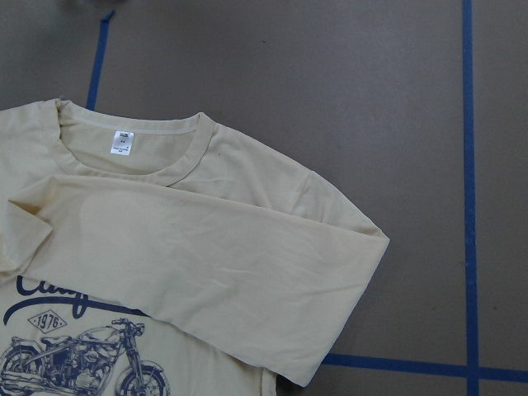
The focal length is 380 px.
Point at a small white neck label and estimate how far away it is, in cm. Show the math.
Pixel: (121, 144)
Endpoints: (119, 154), (124, 131)
Apparent size = √((124 - 119)² + (154 - 131)²) = 24 px
True size ≈ 2.6 cm
Distance = focal length × true size / apparent size = 380 × 2.6 / 24 = 41.2 cm
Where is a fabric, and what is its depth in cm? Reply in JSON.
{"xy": [252, 256], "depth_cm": 36.8}
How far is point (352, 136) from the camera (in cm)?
39.0
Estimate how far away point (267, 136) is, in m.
0.40
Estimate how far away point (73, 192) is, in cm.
40.0
